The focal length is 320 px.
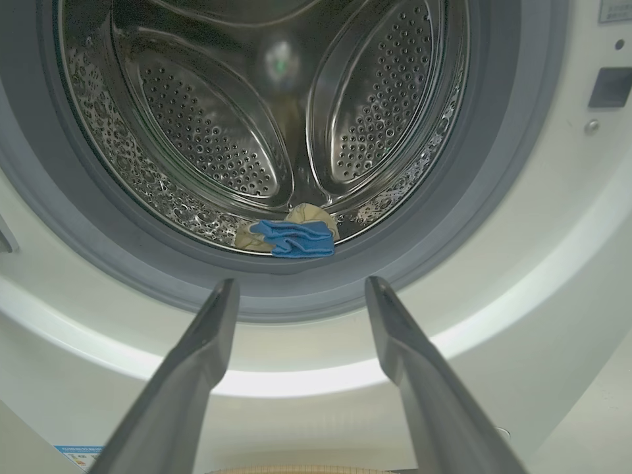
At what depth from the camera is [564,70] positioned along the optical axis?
17.0cm

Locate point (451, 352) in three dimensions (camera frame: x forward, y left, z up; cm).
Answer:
(25.3, -10.6, -9.0)

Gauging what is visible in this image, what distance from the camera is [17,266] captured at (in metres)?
0.207

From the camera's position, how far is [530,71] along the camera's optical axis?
0.554 feet

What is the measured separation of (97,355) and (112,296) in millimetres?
54

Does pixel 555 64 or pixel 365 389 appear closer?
pixel 555 64

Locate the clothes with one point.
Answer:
(287, 236)

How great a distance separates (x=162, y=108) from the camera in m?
0.484

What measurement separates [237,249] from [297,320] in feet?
0.324

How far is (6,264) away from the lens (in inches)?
8.04

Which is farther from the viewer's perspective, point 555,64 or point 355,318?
point 355,318

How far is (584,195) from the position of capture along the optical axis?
0.206 metres

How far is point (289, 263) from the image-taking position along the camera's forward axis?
0.970 ft

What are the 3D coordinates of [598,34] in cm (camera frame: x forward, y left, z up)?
(16.1, -13.8, 10.0)

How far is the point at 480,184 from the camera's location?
0.201 meters

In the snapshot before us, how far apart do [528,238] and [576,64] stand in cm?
10.4

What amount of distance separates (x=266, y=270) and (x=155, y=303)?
0.095 m
